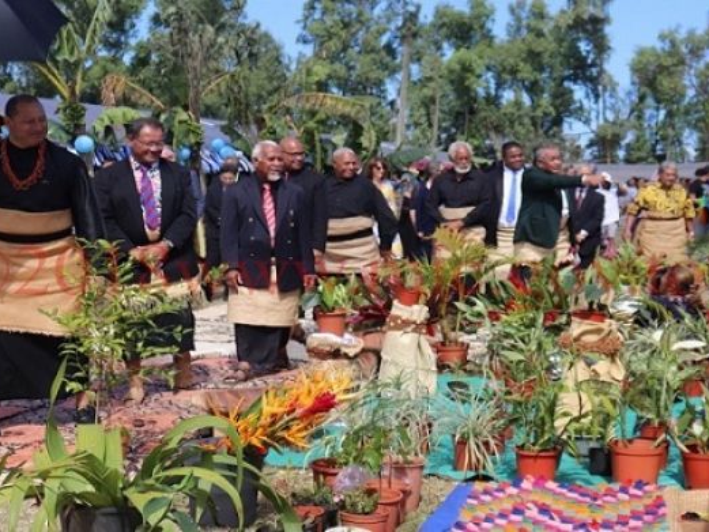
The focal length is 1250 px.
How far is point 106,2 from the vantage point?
22.5m

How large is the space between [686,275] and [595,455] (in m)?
4.45

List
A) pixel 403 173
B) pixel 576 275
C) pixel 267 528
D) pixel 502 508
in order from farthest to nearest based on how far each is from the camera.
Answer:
pixel 403 173
pixel 576 275
pixel 502 508
pixel 267 528

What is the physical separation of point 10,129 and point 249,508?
105 inches

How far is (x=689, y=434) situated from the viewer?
6.12 m

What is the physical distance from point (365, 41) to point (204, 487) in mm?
61326

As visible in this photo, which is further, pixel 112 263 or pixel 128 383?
pixel 128 383

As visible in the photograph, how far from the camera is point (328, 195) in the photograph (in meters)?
10.8

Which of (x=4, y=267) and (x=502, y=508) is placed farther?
(x=4, y=267)

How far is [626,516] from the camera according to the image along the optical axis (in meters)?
5.44

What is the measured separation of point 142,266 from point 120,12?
150 feet

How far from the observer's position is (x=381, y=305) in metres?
8.84

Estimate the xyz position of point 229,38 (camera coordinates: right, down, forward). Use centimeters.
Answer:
(-357, -649, 3554)

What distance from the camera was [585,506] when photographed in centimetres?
559

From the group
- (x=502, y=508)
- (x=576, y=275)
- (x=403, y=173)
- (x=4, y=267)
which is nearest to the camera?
(x=502, y=508)

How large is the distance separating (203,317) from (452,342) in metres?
5.20

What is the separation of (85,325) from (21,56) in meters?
1.27

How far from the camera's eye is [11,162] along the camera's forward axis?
666 centimetres

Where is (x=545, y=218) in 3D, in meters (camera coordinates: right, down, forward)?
(1.69, -0.42, 11.08)

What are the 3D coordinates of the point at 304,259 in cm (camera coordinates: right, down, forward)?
(-37, -5, 927)

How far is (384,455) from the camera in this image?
542 centimetres

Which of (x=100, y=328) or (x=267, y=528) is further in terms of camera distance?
(x=100, y=328)

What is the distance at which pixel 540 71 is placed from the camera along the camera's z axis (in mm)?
61602
